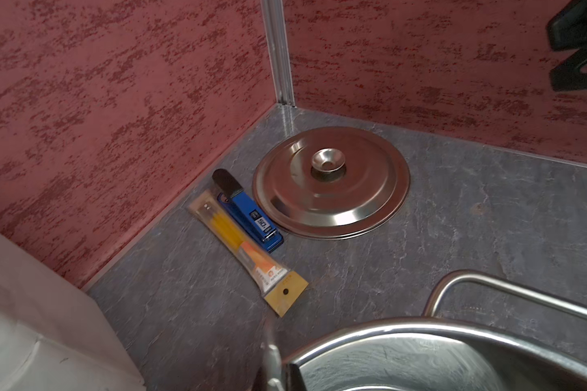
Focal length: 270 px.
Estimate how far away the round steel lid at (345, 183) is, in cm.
44.8
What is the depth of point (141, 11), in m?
0.39
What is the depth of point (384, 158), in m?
0.47
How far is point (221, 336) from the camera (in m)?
0.34
